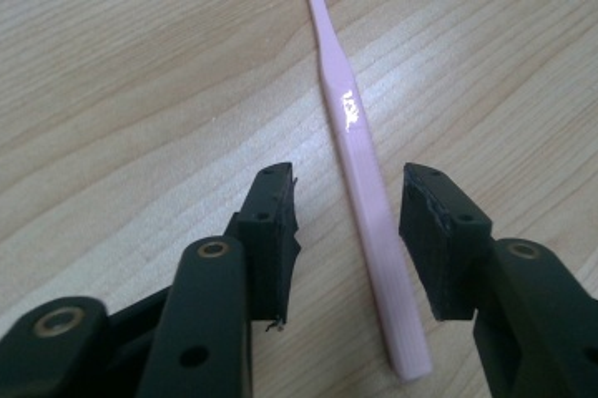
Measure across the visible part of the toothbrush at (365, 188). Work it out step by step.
True size: about 1.2 cm
Endpoints: (350, 193), (382, 184)
Size in pixels = sqrt((382 - 350)^2 + (193 - 184)^2) = 33 px
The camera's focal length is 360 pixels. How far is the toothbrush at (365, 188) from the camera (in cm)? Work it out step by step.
Depth = focal length * true size / size in pixels = 360 * 1.2 / 33 = 13.1 cm
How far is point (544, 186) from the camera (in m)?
0.147
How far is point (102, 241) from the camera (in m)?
0.119
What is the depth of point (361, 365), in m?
0.122
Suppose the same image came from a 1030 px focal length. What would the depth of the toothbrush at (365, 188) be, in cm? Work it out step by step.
Depth = focal length * true size / size in pixels = 1030 * 1.2 / 33 = 37.5 cm
